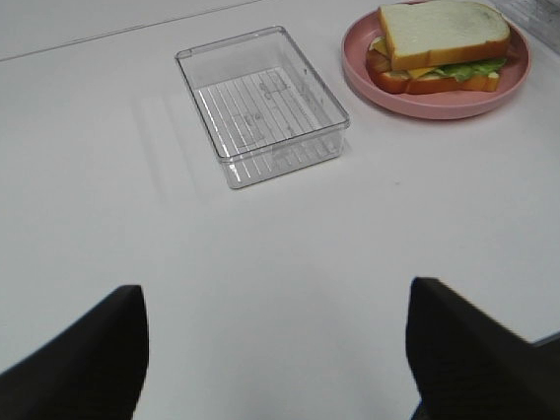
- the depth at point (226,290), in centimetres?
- 40.8 centimetres
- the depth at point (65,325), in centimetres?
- 39.6 centimetres
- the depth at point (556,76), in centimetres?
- 56.3 centimetres
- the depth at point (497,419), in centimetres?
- 8.0 centimetres
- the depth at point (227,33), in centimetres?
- 65.3 centimetres
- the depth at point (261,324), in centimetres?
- 38.7 centimetres
